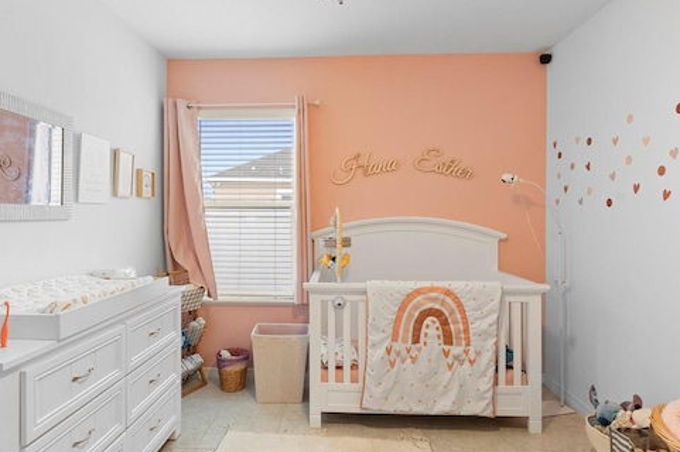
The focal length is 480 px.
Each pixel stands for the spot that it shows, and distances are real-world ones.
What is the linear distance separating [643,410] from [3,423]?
2277 mm

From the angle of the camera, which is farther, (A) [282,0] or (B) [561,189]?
(B) [561,189]

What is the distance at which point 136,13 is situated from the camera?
8.88ft

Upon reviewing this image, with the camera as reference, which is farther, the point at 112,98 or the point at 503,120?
the point at 503,120

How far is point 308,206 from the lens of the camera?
3.40 m

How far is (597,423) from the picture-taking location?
85.6 inches

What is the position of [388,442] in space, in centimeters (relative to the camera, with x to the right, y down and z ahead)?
(25, 114, 249)

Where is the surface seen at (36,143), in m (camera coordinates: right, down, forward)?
(-1.30, -0.35, 2.00)

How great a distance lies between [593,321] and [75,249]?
2840 mm

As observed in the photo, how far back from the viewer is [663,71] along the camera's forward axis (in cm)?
228

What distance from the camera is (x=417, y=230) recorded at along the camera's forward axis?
3.48 m

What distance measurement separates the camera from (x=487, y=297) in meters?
2.57

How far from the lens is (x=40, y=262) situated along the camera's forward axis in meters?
2.02

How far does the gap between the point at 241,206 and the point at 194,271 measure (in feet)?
1.91

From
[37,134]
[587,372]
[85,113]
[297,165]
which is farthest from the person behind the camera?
[297,165]

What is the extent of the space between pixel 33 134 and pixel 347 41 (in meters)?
2.00

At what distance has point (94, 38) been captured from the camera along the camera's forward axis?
2478 mm

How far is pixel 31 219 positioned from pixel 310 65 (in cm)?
220

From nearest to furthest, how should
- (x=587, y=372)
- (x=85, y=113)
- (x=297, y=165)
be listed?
(x=85, y=113) < (x=587, y=372) < (x=297, y=165)

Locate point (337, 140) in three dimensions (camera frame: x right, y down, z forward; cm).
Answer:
(-3, -62, 352)

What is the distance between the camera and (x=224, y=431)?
2568 mm

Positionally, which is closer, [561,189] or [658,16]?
[658,16]

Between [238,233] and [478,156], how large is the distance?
1.84 meters
